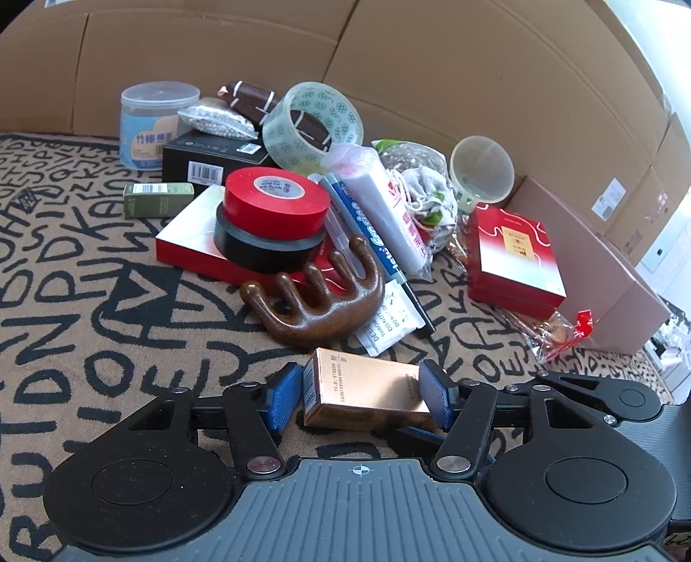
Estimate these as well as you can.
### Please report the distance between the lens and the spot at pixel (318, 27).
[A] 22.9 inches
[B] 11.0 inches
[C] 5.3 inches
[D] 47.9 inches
B

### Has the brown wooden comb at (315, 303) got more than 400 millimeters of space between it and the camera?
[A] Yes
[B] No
B

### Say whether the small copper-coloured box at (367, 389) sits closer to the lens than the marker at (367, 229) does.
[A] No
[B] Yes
B

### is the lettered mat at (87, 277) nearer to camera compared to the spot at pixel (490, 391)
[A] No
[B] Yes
A

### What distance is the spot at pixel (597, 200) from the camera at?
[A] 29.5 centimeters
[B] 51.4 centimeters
B

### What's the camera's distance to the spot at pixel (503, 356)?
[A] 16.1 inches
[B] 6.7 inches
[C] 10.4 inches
C

